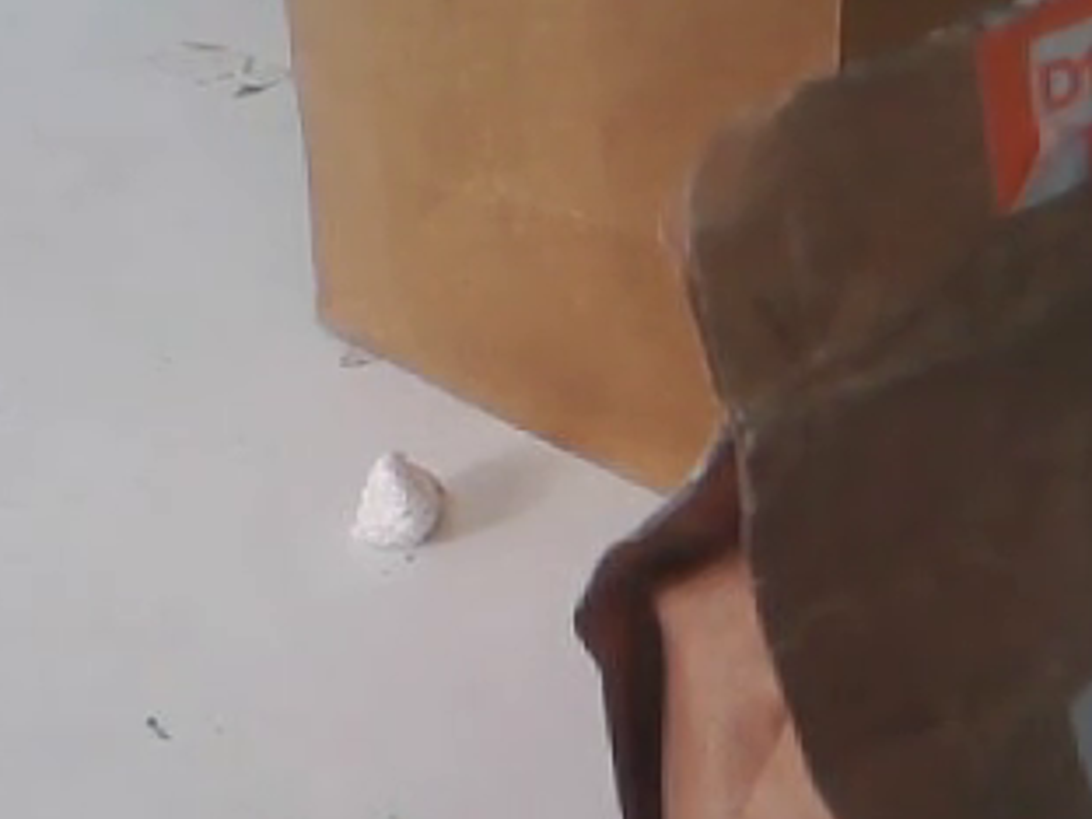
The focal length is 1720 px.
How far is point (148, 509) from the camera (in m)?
0.378
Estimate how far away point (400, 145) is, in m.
0.352
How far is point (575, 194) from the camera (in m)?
0.322
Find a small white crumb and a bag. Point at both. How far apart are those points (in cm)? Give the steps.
Small white crumb: at (404, 502), depth ≈ 35.0 cm
Bag: at (1048, 652), depth ≈ 16.1 cm
Offset in the image plane ≈ 5.7 cm
Depth offset = 35.0 − 16.1 = 18.9 cm
Total distance = √(offset in the image plane² + depth offset²) = √(5.7² + 18.9²) = 19.7 cm
